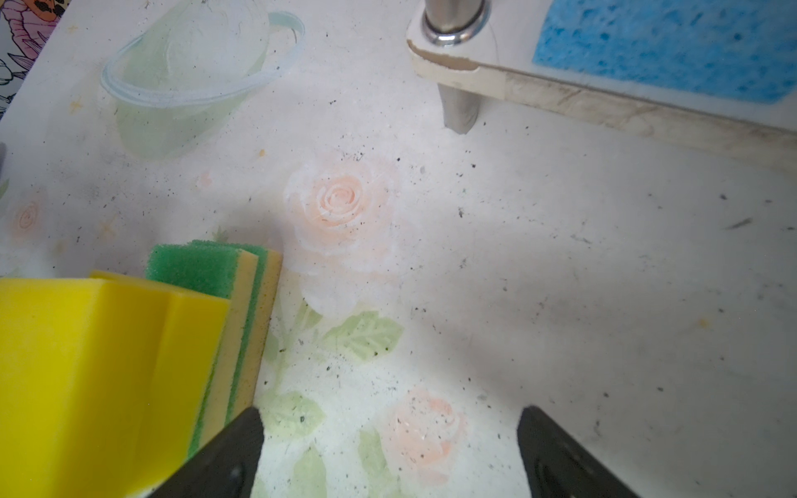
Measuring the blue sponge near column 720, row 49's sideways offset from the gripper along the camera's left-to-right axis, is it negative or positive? positive
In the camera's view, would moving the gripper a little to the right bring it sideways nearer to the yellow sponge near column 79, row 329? no
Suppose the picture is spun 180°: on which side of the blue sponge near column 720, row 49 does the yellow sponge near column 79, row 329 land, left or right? right
